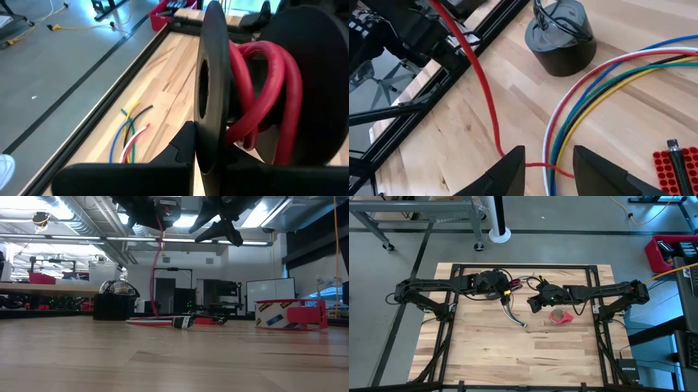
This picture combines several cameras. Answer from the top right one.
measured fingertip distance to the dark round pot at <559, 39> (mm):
252
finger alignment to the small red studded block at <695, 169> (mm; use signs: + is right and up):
(167, -77)
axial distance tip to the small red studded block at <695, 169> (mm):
98
